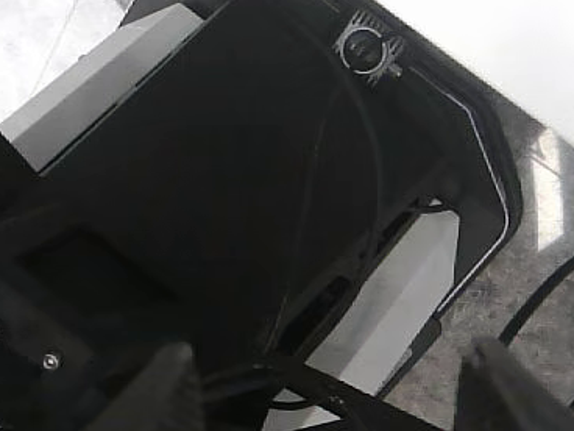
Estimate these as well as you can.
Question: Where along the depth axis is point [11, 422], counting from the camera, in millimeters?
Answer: Measured from the camera, point [11, 422] is 306mm away.

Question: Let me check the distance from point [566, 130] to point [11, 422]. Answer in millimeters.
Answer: The Euclidean distance from point [566, 130] to point [11, 422] measures 236mm.

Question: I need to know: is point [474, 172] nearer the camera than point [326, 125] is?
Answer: Nope.

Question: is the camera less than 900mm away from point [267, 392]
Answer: Yep.

